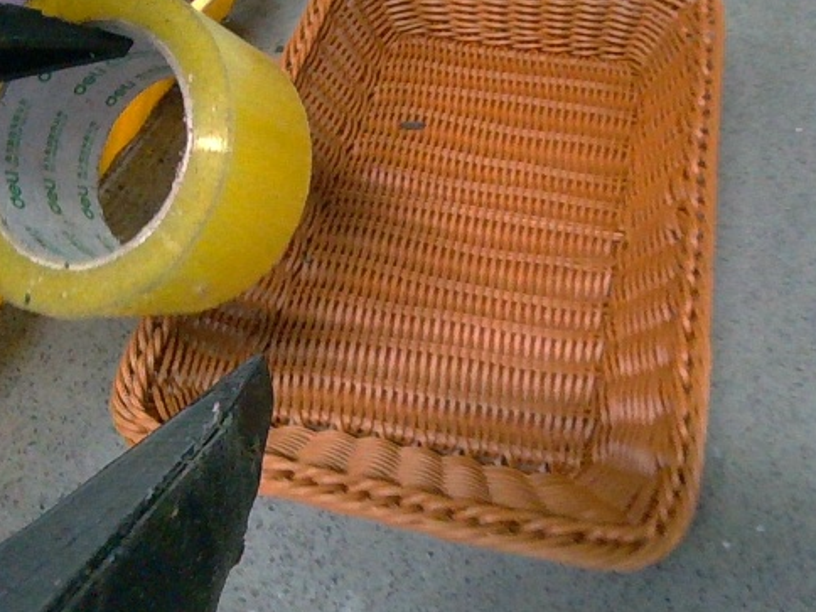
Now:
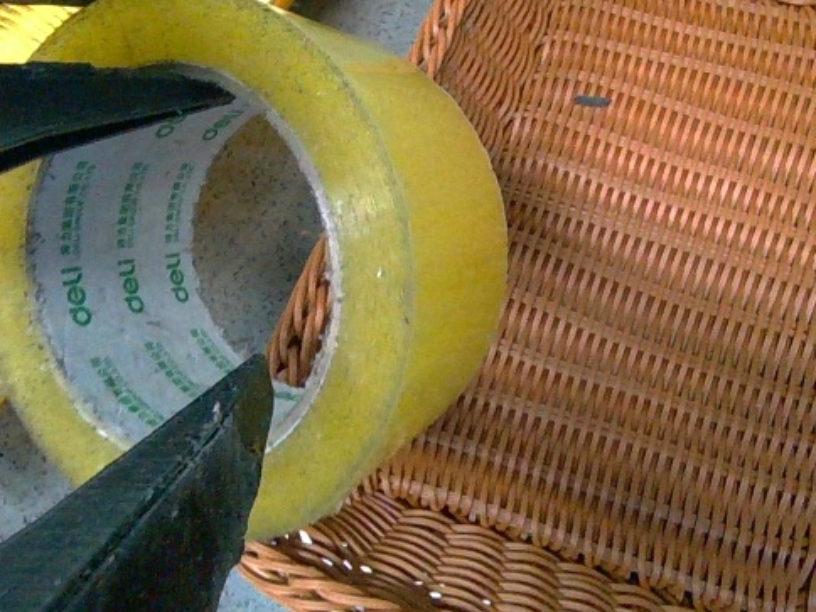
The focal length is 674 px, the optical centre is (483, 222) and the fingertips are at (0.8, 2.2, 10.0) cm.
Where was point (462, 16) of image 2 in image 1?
[304, 63]
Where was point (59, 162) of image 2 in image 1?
[9, 94]
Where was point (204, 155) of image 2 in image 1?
[107, 119]
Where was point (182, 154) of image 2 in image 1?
[92, 112]
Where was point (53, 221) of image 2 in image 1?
[1, 137]
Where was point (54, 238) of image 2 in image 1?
[1, 149]
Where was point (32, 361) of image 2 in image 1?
out of view
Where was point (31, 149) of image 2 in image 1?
out of view
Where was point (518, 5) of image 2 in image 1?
[351, 62]
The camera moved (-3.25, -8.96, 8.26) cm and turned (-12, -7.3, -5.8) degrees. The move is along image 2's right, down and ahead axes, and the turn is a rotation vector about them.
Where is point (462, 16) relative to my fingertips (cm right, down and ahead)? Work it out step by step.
In image 1: (304, 63)
Lens distortion: small
Corrected for the turn = (304, 63) rotated by (12, 7.3, 5.8) degrees = (408, -104)
Shift in y = -104 - 16 = -120 px
Pixels from centre = -104 - 222 = -326 px
Depth = (focal length × move down - pixels from centre × move ahead) / shift = (674 × (-8.96) - (-326) × 8.26) / (-120) = (-6039.04 - (-2692.76)) / (-120) = -3346.28 / (-120) = 27.9 cm
Right of the camera = (x - centre x) × depth / focal length = (462 - 483) × 27.9 / 674 = -0.9 cm
Down from the camera = (y - centre y) × depth / focal length = (16 - 222) × 27.9 / 674 = -8.5 cm
From the fingertips = (right, down, depth) - fingertips = (-0.9, -8.5, 27.9) - (0.8, 2.2, 10.0) = (-1.7, -10.7, 17.9) cm
Would closing now pinch that exact spot? no
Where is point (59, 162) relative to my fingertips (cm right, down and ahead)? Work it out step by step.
In image 1: (9, 94)
Lens distortion: small
Corrected for the turn = (9, 94) rotated by (12, 7.3, 5.8) degrees = (122, -88)
Shift in y = -88 - 162 = -250 px
Pixels from centre = -88 - 222 = -310 px
Depth = (focal length × move down - pixels from centre × move ahead) / shift = (674 × (-8.96) - (-310) × 8.26) / (-250) = (-6039.04 - (-2560.6)) / (-250) = -3478.44 / (-250) = 13.9 cm
Right of the camera = (x - centre x) × depth / focal length = (59 - 483) × 13.9 / 674 = -8.7 cm
Down from the camera = (y - centre y) × depth / focal length = (162 - 222) × 13.9 / 674 = -1.2 cm
From the fingertips = (right, down, depth) - fingertips = (-8.7, -1.2, 13.9) - (0.8, 2.2, 10.0) = (-9.5, -3.4, 3.9) cm
Would closing now pinch that exact spot? no
